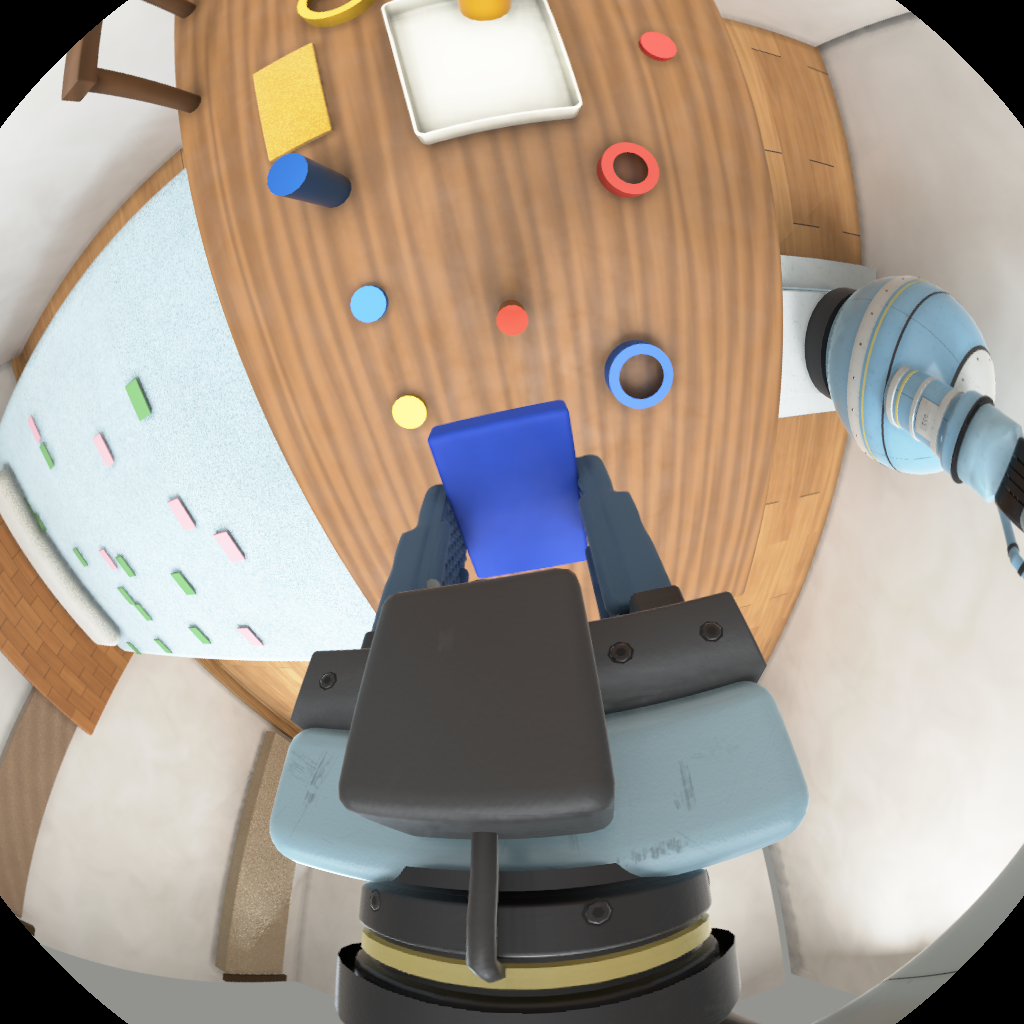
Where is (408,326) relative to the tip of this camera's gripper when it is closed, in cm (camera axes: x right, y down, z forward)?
(-10.0, -17.0, 16.9)

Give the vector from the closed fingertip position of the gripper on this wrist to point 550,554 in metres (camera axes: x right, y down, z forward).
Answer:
(0.014, 0.023, 0.002)

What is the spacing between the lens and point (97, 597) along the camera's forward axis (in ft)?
3.445

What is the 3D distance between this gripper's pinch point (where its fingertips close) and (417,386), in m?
0.256

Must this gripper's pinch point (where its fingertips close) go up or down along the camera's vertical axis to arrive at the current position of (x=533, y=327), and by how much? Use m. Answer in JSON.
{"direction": "up", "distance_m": 0.166}

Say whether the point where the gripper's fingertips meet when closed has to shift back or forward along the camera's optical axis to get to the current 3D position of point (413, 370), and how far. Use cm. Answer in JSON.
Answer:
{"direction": "forward", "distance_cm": 19.5}

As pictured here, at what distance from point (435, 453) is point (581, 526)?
0.209ft

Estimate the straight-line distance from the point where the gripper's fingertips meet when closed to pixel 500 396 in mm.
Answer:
240

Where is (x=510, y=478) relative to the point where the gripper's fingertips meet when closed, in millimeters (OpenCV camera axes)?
(-3, -6, -19)

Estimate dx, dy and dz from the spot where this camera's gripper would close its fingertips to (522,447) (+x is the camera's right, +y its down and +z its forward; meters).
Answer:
(0.001, -0.017, -0.026)

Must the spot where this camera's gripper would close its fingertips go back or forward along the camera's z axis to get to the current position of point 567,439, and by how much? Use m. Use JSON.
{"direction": "back", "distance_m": 0.028}

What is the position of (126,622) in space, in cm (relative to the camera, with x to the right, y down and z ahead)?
(-185.8, 53.2, 113.7)

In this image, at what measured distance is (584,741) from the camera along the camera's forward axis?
0.112ft

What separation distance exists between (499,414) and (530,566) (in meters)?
0.067

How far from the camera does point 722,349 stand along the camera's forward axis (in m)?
0.337

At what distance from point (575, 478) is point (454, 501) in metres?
0.046

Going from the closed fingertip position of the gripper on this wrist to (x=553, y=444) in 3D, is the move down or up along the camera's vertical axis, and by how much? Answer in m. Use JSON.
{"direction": "up", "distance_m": 0.018}

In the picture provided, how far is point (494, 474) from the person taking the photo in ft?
0.453

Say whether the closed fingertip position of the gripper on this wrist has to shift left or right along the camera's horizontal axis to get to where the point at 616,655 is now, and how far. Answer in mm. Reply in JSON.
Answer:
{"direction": "right", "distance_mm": 16}

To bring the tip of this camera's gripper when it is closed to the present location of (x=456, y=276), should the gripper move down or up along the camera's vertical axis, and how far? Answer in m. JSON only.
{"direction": "up", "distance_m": 0.207}
